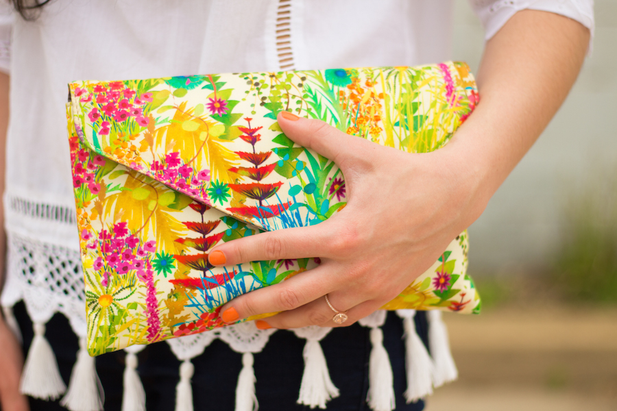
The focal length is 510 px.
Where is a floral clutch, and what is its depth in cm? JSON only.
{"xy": [235, 185], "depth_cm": 31.4}
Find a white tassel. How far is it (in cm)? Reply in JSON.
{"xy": [416, 361], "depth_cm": 40.0}
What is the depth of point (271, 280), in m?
0.324
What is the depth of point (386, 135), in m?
0.332
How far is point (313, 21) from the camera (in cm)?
36.0
